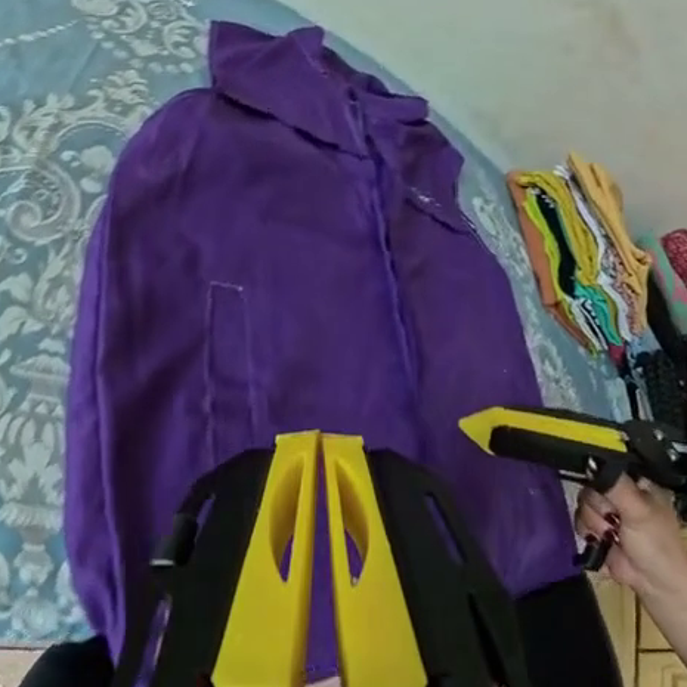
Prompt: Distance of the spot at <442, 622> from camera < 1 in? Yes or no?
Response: no

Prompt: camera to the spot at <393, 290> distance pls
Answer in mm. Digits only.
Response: 485

